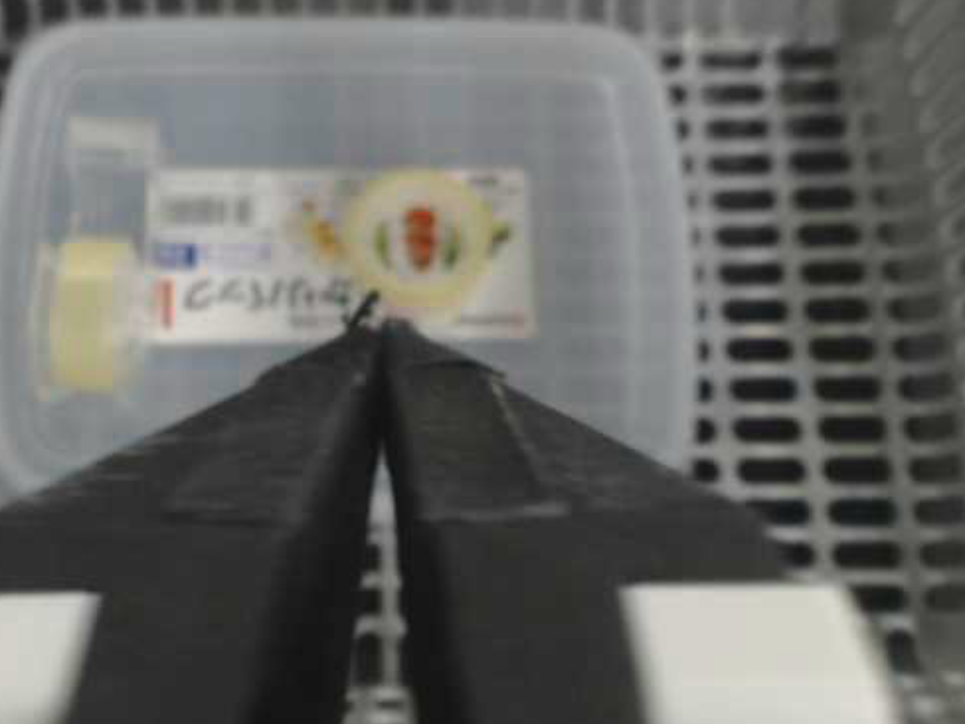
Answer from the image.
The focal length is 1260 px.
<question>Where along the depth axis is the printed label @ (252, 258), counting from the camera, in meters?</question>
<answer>0.365m</answer>
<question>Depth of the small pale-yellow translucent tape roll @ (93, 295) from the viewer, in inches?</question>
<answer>12.8in</answer>
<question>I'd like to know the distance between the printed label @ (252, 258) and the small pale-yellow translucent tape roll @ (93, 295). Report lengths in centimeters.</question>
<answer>5.5cm</answer>
